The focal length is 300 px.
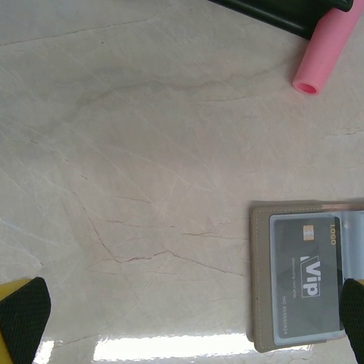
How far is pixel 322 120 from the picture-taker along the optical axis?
0.232 metres

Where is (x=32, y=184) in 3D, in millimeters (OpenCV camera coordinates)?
(-98, 2, 196)

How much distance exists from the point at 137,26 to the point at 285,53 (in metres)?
0.115

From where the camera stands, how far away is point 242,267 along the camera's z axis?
8.55 inches

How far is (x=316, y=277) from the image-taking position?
0.709 feet

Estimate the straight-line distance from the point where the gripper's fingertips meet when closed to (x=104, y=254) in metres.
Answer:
0.124

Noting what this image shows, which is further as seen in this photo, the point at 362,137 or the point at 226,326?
the point at 362,137

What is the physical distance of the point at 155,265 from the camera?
207 millimetres

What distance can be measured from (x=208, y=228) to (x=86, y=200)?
8.6 centimetres

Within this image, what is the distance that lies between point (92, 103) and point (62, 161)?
4.4cm

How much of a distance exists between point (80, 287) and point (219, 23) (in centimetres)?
21.3

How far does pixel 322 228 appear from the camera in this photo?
21.9cm

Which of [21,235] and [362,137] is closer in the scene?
[21,235]

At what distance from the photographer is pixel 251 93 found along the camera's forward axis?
223 millimetres

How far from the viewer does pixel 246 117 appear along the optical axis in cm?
22.2

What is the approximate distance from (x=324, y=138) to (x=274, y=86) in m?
0.057

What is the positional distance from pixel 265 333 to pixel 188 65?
20.1cm

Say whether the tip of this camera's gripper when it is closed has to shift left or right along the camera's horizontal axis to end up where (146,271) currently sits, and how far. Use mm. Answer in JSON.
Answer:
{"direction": "left", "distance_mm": 28}

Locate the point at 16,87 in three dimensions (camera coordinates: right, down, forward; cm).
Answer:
(-10.8, -6.2, 19.7)

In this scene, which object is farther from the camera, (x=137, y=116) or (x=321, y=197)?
(x=321, y=197)

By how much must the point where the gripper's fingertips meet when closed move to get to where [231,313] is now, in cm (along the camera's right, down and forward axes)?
(3.2, 6.0, 12.2)

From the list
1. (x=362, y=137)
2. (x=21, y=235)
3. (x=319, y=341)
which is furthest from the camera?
(x=362, y=137)

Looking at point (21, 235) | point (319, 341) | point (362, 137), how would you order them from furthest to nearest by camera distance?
point (362, 137)
point (319, 341)
point (21, 235)

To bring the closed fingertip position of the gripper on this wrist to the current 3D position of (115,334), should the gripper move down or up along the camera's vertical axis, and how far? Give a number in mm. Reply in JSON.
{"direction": "down", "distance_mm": 67}

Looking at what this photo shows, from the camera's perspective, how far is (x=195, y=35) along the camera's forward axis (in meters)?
0.218

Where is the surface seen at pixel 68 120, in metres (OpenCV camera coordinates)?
(-0.076, -0.041, 0.201)

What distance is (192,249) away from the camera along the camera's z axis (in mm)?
212
